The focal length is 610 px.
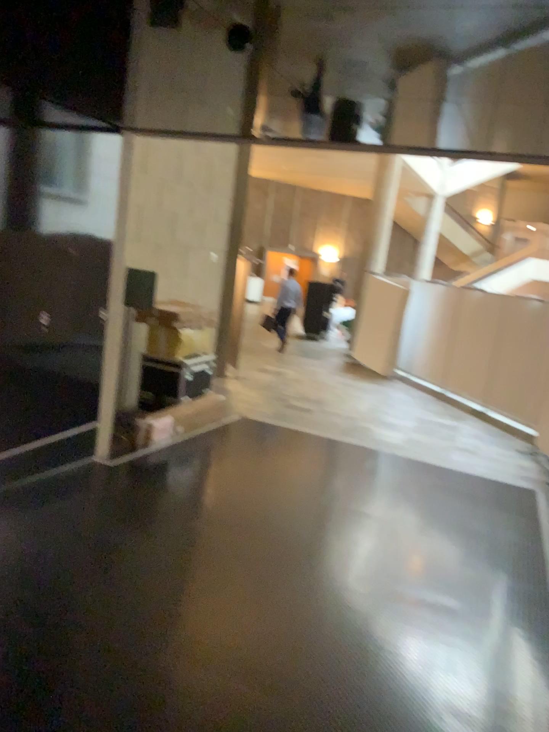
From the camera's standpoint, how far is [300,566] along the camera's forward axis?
13.0ft

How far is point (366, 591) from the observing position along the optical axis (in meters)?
3.74

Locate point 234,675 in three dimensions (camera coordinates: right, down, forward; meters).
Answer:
(-0.19, 1.42, 2.79)

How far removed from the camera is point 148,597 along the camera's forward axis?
10.8 feet

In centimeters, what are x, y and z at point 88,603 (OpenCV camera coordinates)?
(-97, 124, 318)

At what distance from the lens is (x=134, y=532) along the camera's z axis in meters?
4.09

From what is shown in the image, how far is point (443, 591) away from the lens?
385cm

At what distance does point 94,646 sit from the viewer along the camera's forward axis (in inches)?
111

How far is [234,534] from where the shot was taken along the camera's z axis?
4273 mm

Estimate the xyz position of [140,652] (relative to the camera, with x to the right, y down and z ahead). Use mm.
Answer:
(-629, 1337, 2842)

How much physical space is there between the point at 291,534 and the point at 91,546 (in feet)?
4.58

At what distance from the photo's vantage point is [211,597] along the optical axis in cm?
342

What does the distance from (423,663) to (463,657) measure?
25 centimetres

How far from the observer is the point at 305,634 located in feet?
10.5
